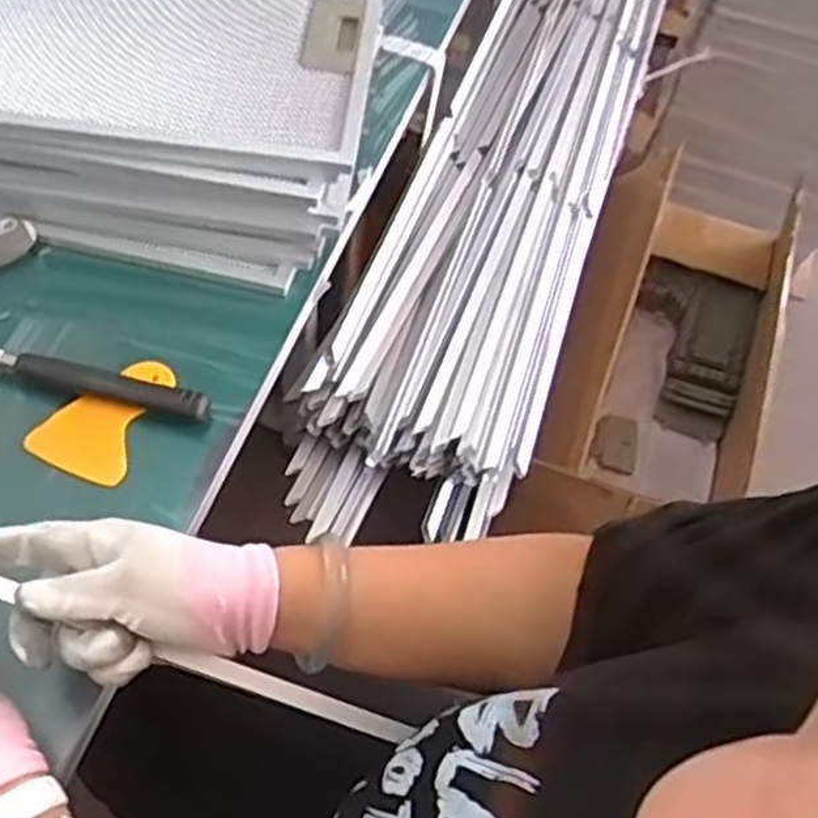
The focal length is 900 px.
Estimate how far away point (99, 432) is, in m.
0.61
